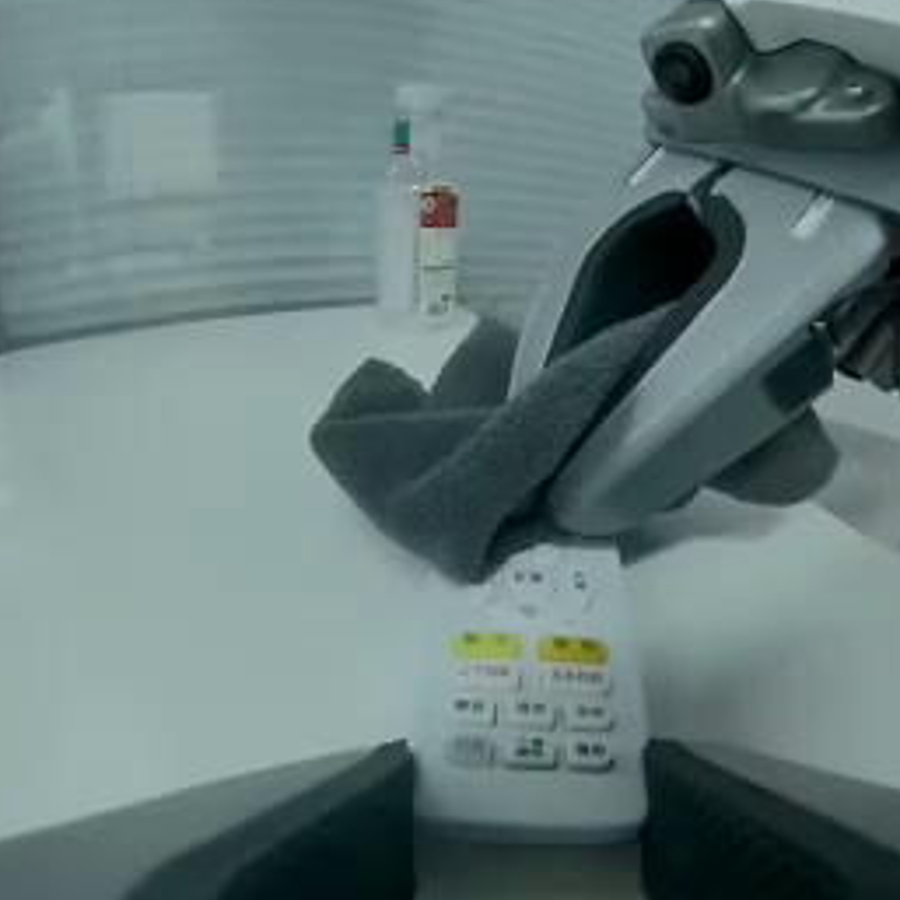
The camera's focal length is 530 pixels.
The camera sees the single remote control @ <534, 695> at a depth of 10.5cm.
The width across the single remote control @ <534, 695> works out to 4.3cm.
